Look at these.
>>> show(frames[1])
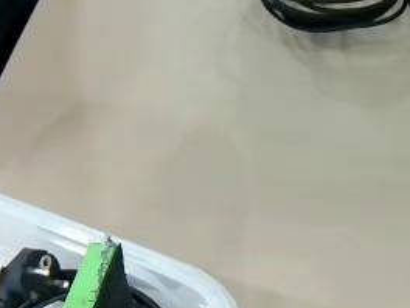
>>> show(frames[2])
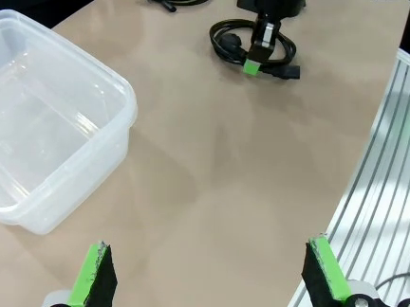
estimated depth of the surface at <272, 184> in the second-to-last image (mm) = 416
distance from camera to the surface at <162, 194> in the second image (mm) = 438
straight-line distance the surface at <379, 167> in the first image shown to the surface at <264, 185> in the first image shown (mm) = 86
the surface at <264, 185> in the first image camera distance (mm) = 417
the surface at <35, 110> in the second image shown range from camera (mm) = 484
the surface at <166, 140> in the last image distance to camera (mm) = 484
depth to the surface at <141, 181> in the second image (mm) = 445
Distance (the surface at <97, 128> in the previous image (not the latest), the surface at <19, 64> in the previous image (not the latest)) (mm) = 134
